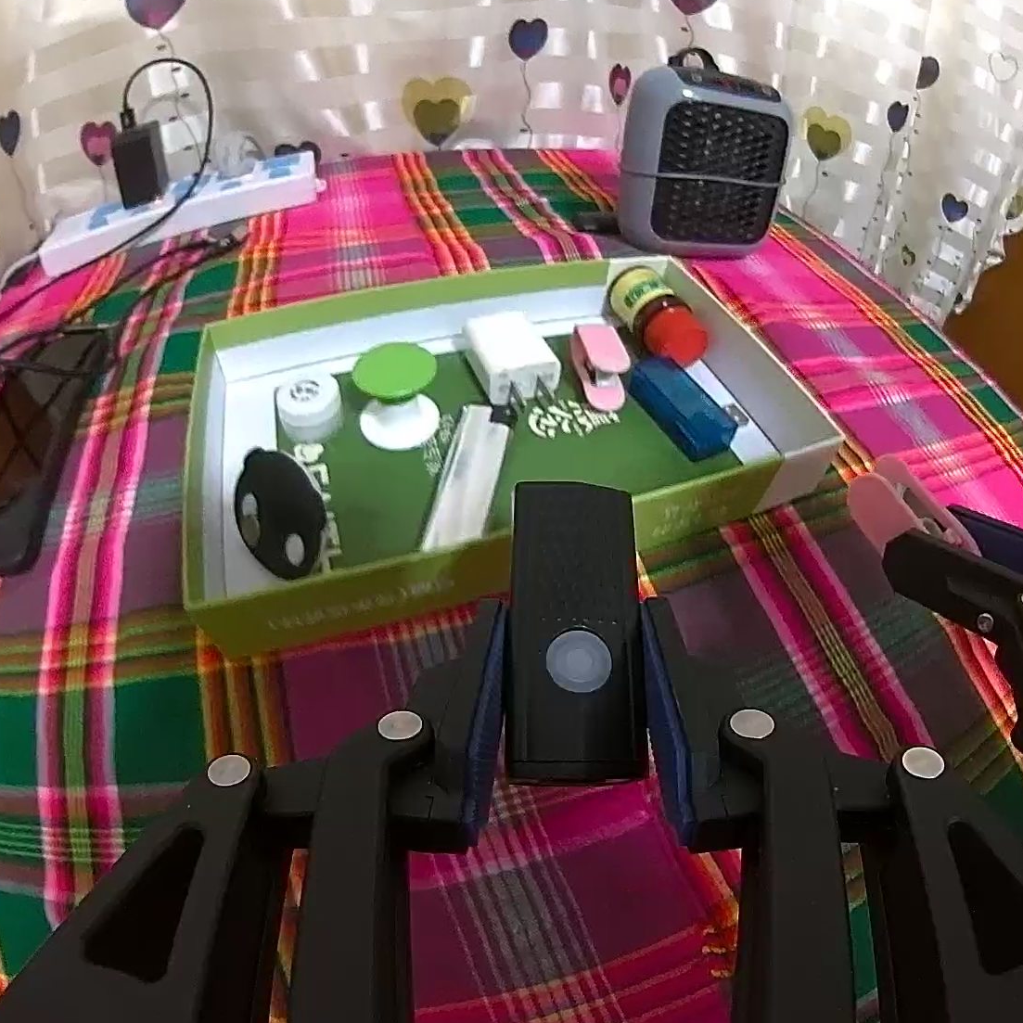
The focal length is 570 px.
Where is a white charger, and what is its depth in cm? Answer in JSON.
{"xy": [512, 351], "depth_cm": 24.1}
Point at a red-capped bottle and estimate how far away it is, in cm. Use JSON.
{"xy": [658, 311], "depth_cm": 26.5}
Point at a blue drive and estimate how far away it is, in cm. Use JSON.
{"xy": [679, 413], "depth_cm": 23.6}
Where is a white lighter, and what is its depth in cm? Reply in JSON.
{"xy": [462, 479], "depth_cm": 20.3}
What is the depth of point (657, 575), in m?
0.199
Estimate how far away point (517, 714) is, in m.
0.097
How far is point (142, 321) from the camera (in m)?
0.268
